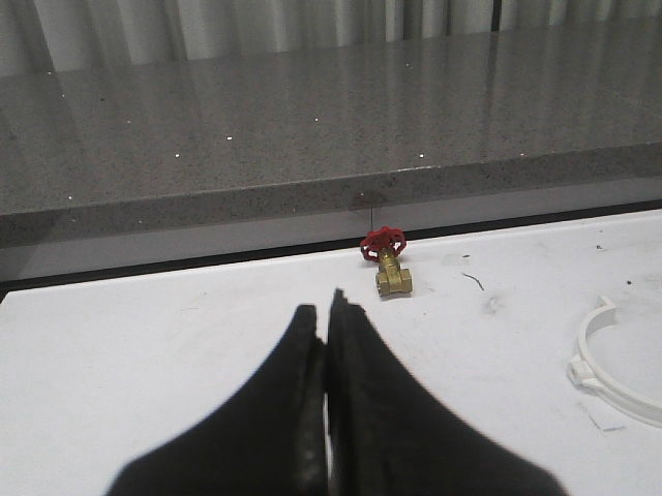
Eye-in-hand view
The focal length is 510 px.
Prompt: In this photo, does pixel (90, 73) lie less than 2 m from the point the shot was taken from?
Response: Yes.

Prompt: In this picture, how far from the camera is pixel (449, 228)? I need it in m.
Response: 0.62 m.

